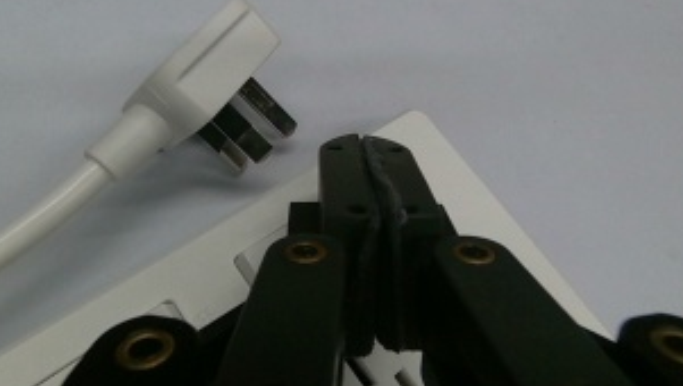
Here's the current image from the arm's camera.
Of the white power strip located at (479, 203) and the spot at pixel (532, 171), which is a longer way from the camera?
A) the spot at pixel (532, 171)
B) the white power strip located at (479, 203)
A
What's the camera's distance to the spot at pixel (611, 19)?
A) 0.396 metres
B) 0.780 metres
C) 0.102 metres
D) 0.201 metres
D
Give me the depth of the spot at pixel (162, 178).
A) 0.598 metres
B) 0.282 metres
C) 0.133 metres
C
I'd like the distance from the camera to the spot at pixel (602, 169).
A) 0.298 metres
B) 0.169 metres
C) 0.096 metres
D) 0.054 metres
B
